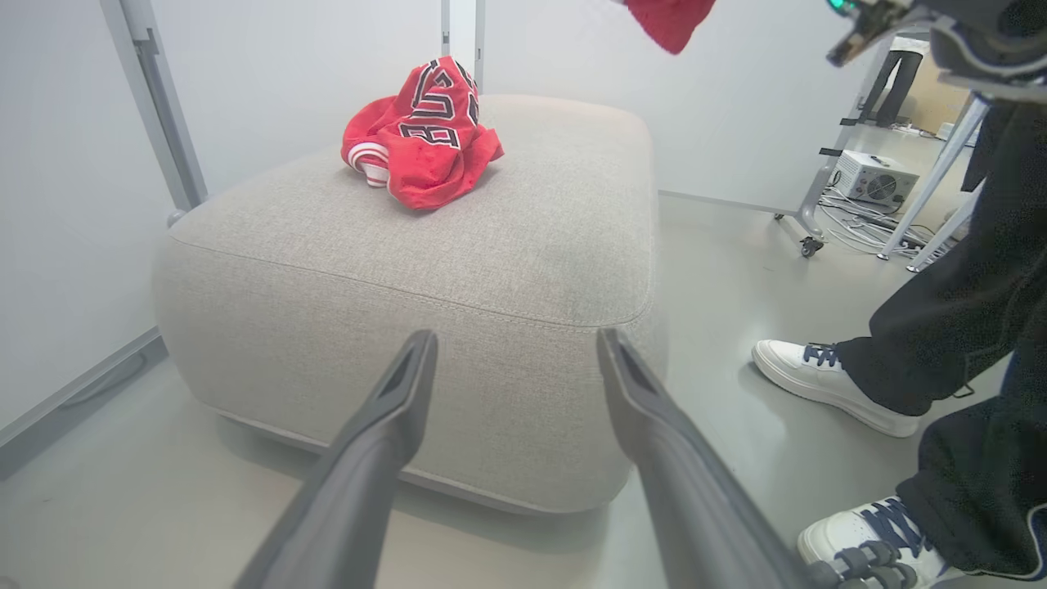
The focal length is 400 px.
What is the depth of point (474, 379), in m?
0.317
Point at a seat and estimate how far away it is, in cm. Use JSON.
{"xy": [425, 245], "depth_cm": 34.6}
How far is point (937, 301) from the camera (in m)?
0.503
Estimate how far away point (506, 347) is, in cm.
30.7
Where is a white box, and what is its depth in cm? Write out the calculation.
Position in the image: (870, 176)
Edge pixels: (864, 201), (883, 157)
Span in pixels = √((883 - 864)² + (201 - 157)²) = 48 px
Actual span ≈ 17.5 cm
Distance = focal length · actual span / span in pixels = 400 · 17.5 / 48 = 145.8 cm
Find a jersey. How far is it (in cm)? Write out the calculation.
Position in the image: (420, 135)
Edge pixels: (370, 185), (478, 102)
Span in pixels = √((478 - 370)² + (185 - 102)²) = 136 px
Actual span ≈ 13.8 cm
Distance = focal length · actual span / span in pixels = 400 · 13.8 / 136 = 40.6 cm
